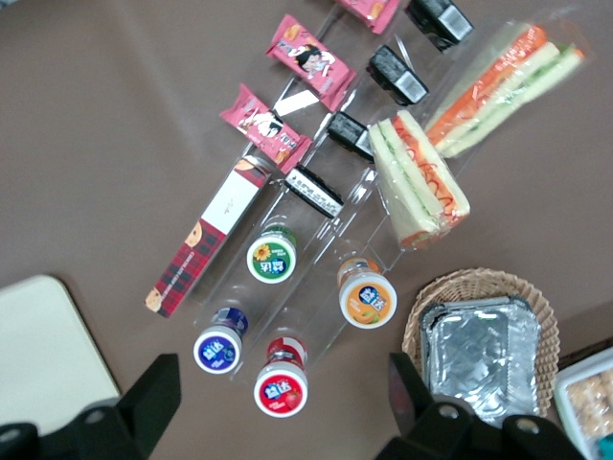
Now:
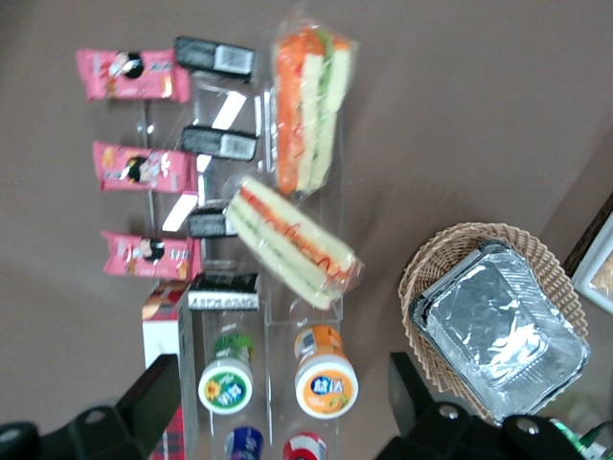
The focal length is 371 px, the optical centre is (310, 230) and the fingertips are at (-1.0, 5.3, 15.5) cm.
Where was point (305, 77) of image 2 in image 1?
[531, 59]
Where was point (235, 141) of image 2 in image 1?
[413, 81]
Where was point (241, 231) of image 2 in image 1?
[378, 146]
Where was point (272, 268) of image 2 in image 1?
[395, 183]
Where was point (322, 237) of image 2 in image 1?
[452, 183]
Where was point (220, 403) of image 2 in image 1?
[260, 268]
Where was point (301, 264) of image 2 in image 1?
[425, 191]
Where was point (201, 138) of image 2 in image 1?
[390, 62]
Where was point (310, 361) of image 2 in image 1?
[369, 273]
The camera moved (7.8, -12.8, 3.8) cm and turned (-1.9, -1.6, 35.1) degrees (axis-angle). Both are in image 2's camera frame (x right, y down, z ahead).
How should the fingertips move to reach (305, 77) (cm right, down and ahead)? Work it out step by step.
Same point in image 1: (531, 59)
Lens distortion: small
Without the rotation = (531, 59) rotated by (1.9, 1.6, -35.1) degrees = (401, -61)
Parallax in y = -61 − 77 = -138 px
Pixels from centre = -61 − 230 = -291 px
Depth = (focal length × move down − pixels from centre × move ahead) ÷ parallax = (371 × (-12.8) − (-291) × 3.8) ÷ (-138) = (-4748.8 − (-1105.8)) ÷ (-138) = -3643 ÷ (-138) = 26.4 cm
Right of the camera = (x − centre x) × depth ÷ focal length = (305 − 310) × 26.4 ÷ 371 = -0.4 cm
Down from the camera = (y − centre y) × depth ÷ focal length = (77 − 230) × 26.4 ÷ 371 = -10.9 cm
From the fingertips = (right, down, depth) − fingertips = (-0.4, -10.9, 26.4) − (-1.0, 5.3, 15.5) = (0.6, -16.2, 10.9) cm
Would closing now pinch that exact spot? no
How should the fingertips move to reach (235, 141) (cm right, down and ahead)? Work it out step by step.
Same point in image 1: (413, 81)
Lens distortion: small
Without the rotation = (413, 81) rotated by (1.9, 1.6, -35.1) degrees = (315, 30)
Parallax in y = 30 − 141 = -111 px
Pixels from centre = 30 − 230 = -200 px
Depth = (focal length × move down − pixels from centre × move ahead) ÷ parallax = (371 × (-12.8) − (-200) × 3.8) ÷ (-111) = (-4748.8 − (-760)) ÷ (-111) = -3988.8 ÷ (-111) = 35.9 cm
Right of the camera = (x − centre x) × depth ÷ focal length = (235 − 310) × 35.9 ÷ 371 = -7.3 cm
Down from the camera = (y − centre y) × depth ÷ focal length = (141 − 230) × 35.9 ÷ 371 = -8.6 cm
From the fingertips = (right, down, depth) − fingertips = (-7.3, -8.6, 35.9) − (-1.0, 5.3, 15.5) = (-6.3, -13.9, 20.4) cm
Would closing now pinch that exact spot? no
